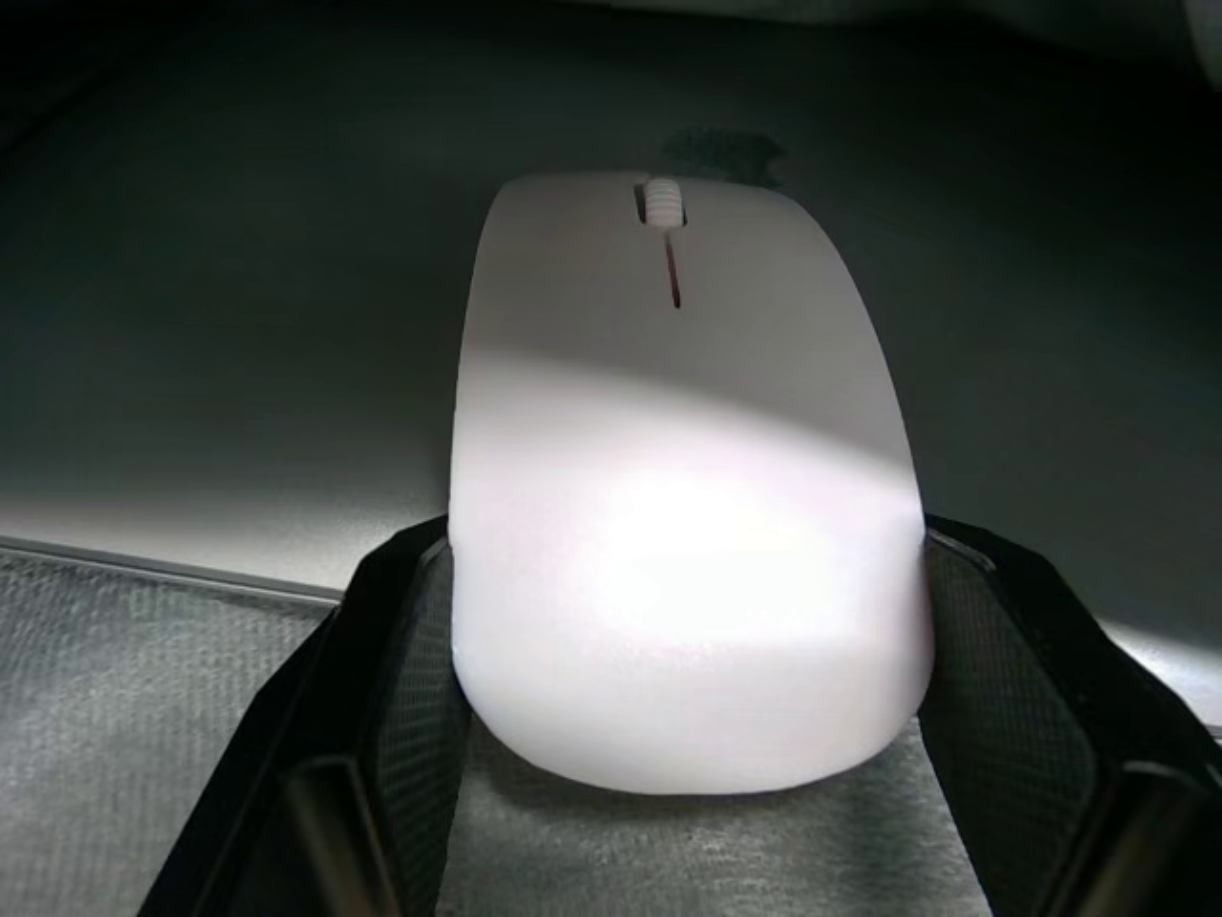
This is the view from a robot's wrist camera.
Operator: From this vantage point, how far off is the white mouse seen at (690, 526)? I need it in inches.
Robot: Its depth is about 3.3 in.
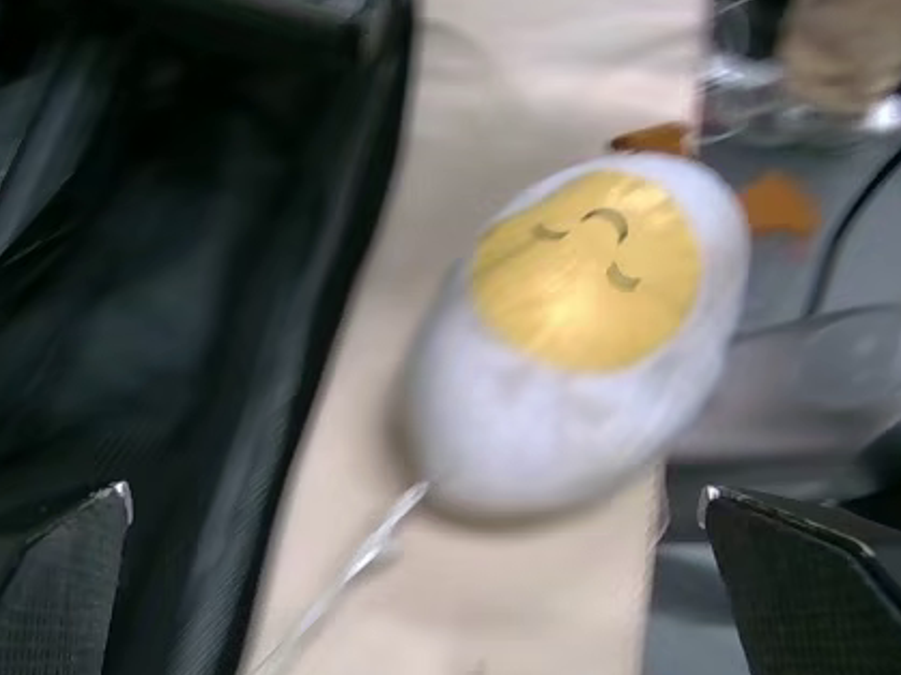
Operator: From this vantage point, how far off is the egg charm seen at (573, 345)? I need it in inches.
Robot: Its depth is about 7.1 in.
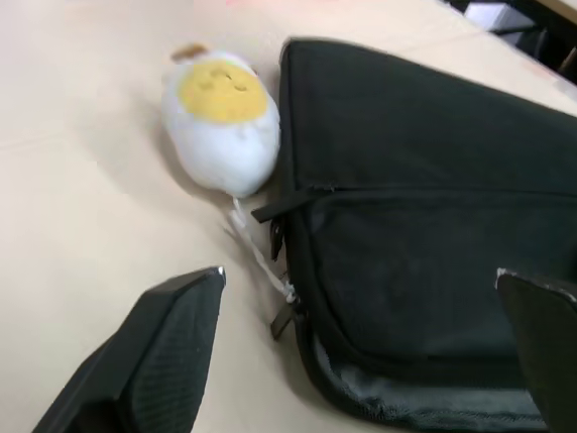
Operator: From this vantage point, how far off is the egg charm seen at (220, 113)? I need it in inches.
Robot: Its depth is about 8.5 in.
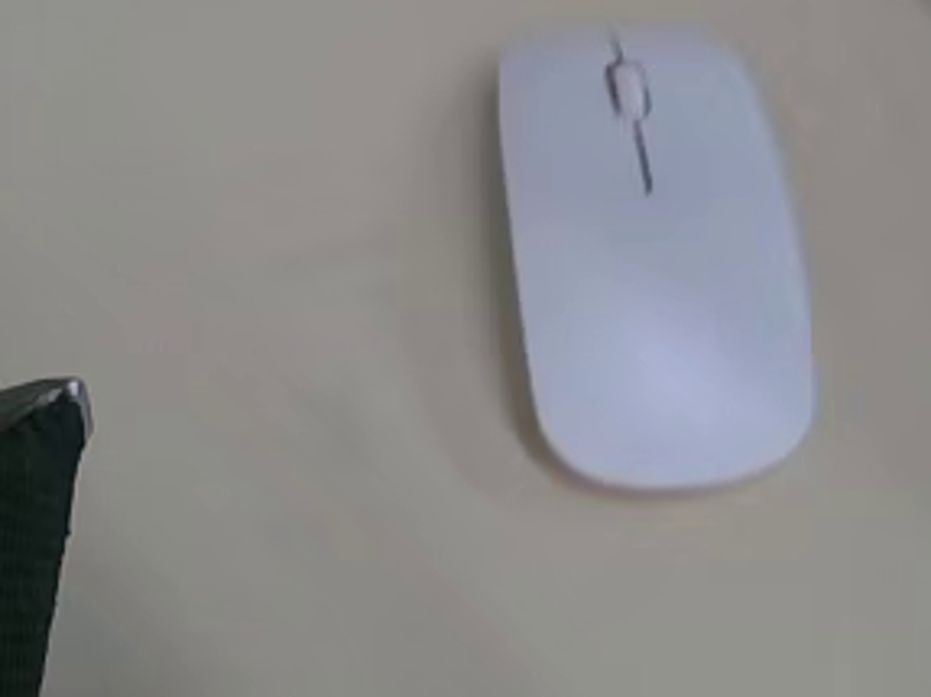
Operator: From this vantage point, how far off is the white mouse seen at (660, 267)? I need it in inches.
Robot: Its depth is about 10.1 in.
